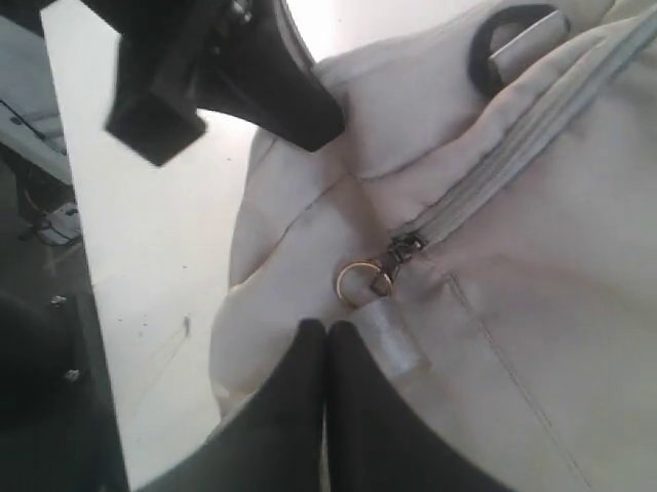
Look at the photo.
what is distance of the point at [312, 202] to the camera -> 25.1cm.
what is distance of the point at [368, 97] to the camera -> 22.4cm.
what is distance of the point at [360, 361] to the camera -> 9.6cm.
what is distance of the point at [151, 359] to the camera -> 37.8cm.
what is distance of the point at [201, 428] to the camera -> 33.4cm.
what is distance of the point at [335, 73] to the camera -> 22.1cm.
